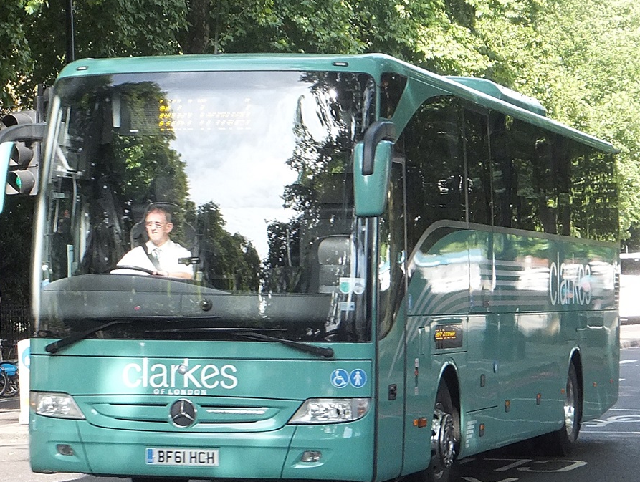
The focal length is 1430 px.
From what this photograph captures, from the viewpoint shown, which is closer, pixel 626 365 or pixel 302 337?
pixel 302 337

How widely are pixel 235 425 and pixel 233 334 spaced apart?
60 cm

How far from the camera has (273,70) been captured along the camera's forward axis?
969 centimetres

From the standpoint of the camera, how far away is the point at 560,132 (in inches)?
575

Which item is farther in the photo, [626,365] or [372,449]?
[626,365]

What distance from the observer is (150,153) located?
380 inches

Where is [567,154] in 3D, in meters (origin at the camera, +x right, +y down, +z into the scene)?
(2.55, -0.89, 14.84)

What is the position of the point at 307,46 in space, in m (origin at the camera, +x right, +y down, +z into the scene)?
(-0.29, -4.30, 31.76)

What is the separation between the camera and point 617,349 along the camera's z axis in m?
17.1

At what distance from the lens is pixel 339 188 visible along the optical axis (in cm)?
944

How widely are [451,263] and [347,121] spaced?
1927 mm

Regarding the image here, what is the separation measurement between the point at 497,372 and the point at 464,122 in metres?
2.17

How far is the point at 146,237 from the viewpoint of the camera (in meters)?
9.48

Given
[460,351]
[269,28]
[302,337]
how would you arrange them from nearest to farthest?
[302,337] < [460,351] < [269,28]

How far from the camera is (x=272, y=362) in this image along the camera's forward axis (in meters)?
9.36

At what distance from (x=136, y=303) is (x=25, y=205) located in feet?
90.8

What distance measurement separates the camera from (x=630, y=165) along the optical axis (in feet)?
189

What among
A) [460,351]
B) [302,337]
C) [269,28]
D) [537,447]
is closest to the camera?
[302,337]

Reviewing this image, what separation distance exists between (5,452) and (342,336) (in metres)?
7.47

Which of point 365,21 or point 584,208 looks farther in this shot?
point 365,21

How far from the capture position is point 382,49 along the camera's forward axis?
34.9m

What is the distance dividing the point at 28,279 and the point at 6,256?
1.27m

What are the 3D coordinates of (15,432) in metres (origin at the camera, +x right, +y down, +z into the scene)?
(-3.61, 2.28, 16.89)
